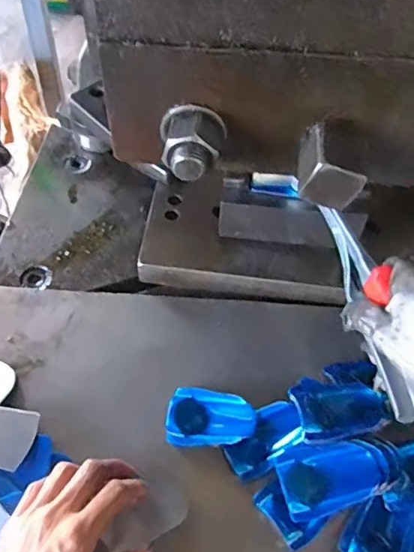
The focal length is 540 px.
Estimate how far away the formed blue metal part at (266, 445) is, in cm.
38.8
